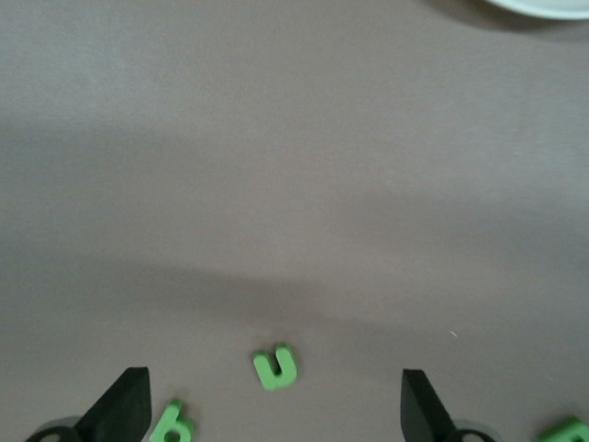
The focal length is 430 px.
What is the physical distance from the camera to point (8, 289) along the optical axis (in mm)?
257

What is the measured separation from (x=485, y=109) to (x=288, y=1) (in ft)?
0.396

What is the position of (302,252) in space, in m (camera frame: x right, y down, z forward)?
(0.005, 0.018, 0.250)

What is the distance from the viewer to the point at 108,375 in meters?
0.267

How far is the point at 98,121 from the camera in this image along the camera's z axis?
0.238 metres

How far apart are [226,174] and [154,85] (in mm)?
62

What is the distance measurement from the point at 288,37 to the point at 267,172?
7.2cm

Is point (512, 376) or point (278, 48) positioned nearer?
point (278, 48)

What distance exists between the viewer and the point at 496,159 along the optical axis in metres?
0.237

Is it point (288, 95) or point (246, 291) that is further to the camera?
point (246, 291)

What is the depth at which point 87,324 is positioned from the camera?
0.260 m

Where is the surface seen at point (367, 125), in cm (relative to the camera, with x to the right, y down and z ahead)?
(4.0, -5.2, 23.6)

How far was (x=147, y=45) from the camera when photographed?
0.231m

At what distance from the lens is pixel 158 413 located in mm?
271

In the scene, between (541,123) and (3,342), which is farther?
(3,342)

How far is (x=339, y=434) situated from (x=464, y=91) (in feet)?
0.730

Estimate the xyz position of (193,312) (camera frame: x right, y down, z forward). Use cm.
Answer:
(-6.1, 5.6, 25.8)

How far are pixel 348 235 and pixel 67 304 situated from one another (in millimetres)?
175

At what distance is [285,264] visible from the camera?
0.824ft

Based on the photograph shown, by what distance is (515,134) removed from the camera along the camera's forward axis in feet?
0.770

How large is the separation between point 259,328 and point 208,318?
32 mm
